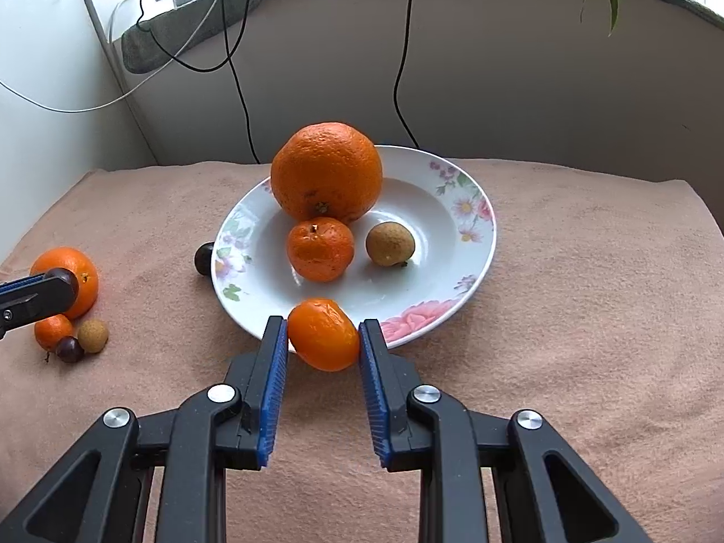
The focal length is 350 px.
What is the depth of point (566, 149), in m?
0.353
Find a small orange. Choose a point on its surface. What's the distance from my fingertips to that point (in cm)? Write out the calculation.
Where the fingertips would meet: pixel (321, 335), depth ≈ 12.9 cm
Small orange: pixel (324, 333), depth ≈ 11.3 cm
Forward = object depth − fingertip depth = 11.3 − 12.9 = -1.6 cm
Right of the fingertips ≈ 0.1 cm
Down from the fingertips ≈ -0.5 cm
Total distance = √(forward² + right² + down²) = √((-1.6)² + 0.1² + (-0.5)²) = 1.7 cm
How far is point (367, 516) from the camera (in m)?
0.115
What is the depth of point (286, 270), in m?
0.230
